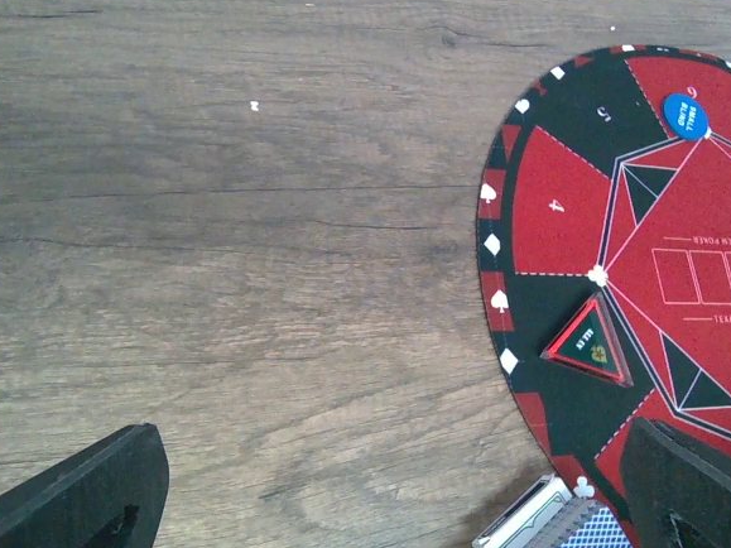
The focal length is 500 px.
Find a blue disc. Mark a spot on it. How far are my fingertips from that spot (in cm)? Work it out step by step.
Where the fingertips would meet: pixel (394, 451), depth ≈ 9.5 cm
Blue disc: pixel (684, 115), depth ≈ 45.8 cm
Forward = object depth - fingertip depth = 45.8 - 9.5 = 36.3 cm
Right of the fingertips ≈ 27.4 cm
Down from the fingertips ≈ -18.0 cm
Distance = √(forward² + right² + down²) = √(36.3² + 27.4² + (-18.0)²) = 48.9 cm
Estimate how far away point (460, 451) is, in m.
0.308
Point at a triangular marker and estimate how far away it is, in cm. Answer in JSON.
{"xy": [586, 347], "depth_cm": 34.9}
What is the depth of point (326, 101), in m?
0.365
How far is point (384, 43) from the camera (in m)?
0.398
